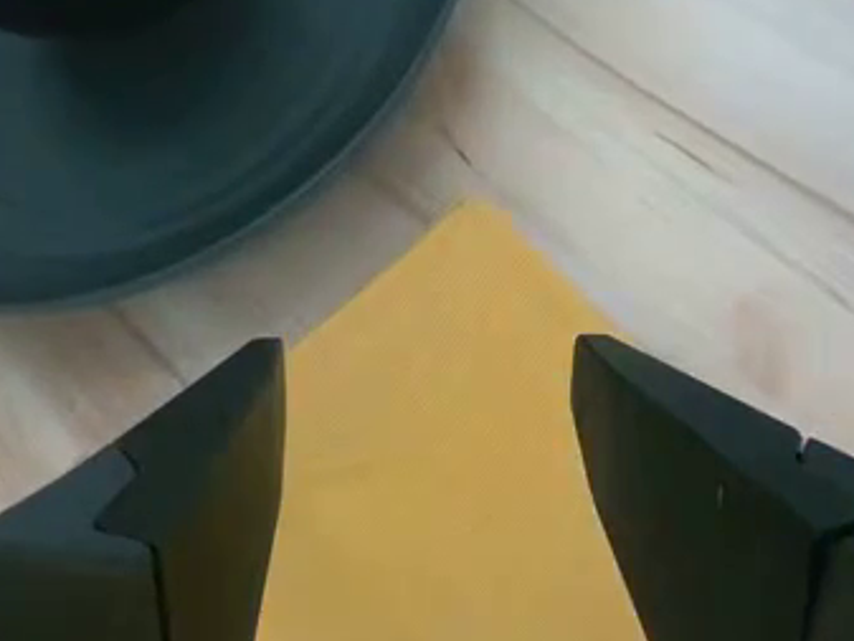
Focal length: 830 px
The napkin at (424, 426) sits 9 centimeters from the gripper's fingertips.
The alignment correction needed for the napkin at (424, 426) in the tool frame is 1 centimeter to the right and 6 centimeters down.
